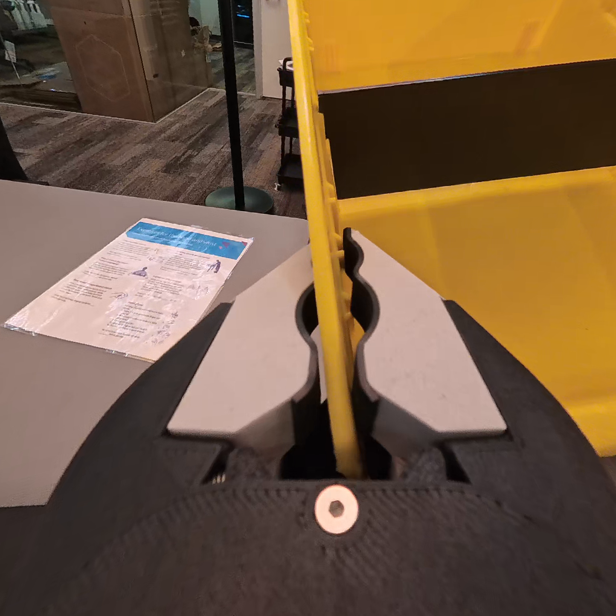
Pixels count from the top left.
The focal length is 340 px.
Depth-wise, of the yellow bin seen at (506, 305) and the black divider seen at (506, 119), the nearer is the black divider.
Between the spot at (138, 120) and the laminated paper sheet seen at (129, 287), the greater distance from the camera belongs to the spot at (138, 120).
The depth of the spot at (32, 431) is 15 inches.
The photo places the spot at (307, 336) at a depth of 3 inches.
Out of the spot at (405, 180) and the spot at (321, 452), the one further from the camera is the spot at (321, 452).
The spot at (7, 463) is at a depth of 14 inches.
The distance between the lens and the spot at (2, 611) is 2 inches.
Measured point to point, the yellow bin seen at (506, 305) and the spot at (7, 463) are 18 inches apart.
